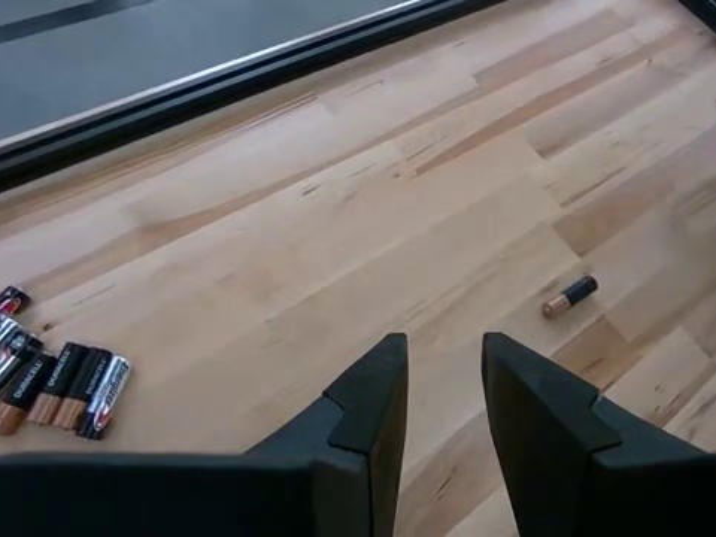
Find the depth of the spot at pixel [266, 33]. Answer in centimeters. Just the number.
169.5
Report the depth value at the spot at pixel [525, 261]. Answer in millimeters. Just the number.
374
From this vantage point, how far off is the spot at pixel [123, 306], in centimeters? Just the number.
33.6
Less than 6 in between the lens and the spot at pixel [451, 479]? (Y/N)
N
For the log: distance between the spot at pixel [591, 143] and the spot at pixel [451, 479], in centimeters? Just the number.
32.7
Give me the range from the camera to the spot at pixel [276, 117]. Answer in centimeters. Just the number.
41.5
